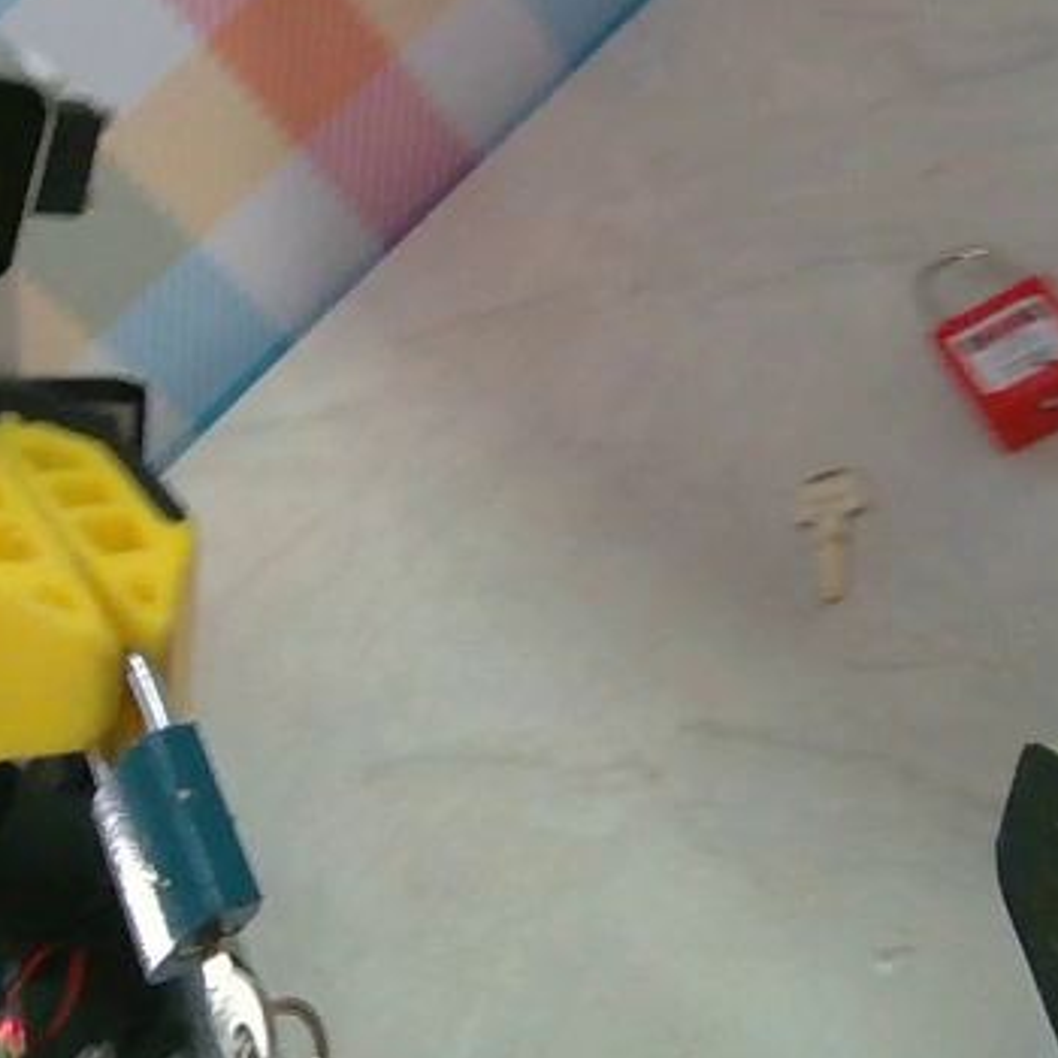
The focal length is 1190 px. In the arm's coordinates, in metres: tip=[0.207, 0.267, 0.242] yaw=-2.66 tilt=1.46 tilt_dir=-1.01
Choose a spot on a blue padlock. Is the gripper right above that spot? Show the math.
Blue padlock: at (176, 847)
Going straight down, the gripper lands: below the picture
Gap right in the picture ≈ -0.051 m
Gap up in the picture ≈ 0.029 m
Picture right, in the arm's axes = (cos(yaw), sin(yaw)) = (cos(-2.66), sin(-2.66)) = (-0.886, -0.463)
Picture up, in the arm's axes = (-sin(yaw), cos(yaw)) = (0.463, -0.886)
Move = gap right × picture right + gap up × picture up = -0.051 × (-0.886, -0.463) + 0.029 × (0.463, -0.886) = (0.059, -0.002) m
Goal = tip + move = (0.207, 0.267) + (0.059, -0.002) = (0.266, 0.265) m
Distance to move = √(0.059² + (-0.002)²) = 0.059 m
Lined up (within 0.02 m)? 0.059 ≥ 0.02, so no
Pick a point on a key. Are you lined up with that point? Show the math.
Key: at (829, 533)
Going straight down, the gripper lands: below the picture
Gap right in the picture ≈ 0.007 m
Gap up in the picture ≈ 0.229 m
Picture right, in the arm's axes = (cos(yaw), sin(yaw)) = (cos(-2.66), sin(-2.66)) = (-0.886, -0.463)
Picture up, in the arm's axes = (-sin(yaw), cos(yaw)) = (0.463, -0.886)
Move = gap right × picture right + gap up × picture up = 0.007 × (-0.886, -0.463) + 0.229 × (0.463, -0.886) = (0.100, -0.206) m
Goal = tip + move = (0.207, 0.267) + (0.100, -0.206) = (0.307, 0.061) m
Distance to move = √(0.100² + (-0.206)²) = 0.229 m
Lined up (within 0.02 m)? 0.229 ≥ 0.02, so no
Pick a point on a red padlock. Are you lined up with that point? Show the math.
Red padlock: at (1023, 364)
Going straight down, the gripper lands: below the picture
Gap right in the picture ≈ 0.082 m
Gap up in the picture ≈ 0.236 m
Picture right, in the arm's axes = (cos(yaw), sin(yaw)) = (cos(-2.66), sin(-2.66)) = (-0.886, -0.463)
Picture up, in the arm's axes = (-sin(yaw), cos(yaw)) = (0.463, -0.886)
Move = gap right × picture right + gap up × picture up = 0.082 × (-0.886, -0.463) + 0.236 × (0.463, -0.886) = (0.037, -0.247) m
Goal = tip + move = (0.207, 0.267) + (0.037, -0.247) = (0.244, 0.020) m
Distance to move = √(0.037² + (-0.247)²) = 0.250 m
Lined up (within 0.02 m)? 0.250 ≥ 0.02, so no
